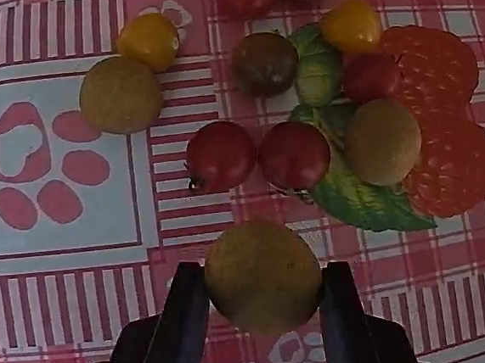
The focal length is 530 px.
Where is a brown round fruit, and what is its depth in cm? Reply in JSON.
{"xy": [263, 275], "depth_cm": 10.9}
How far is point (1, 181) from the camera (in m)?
0.16
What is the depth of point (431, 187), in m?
0.18
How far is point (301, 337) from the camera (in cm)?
16.5
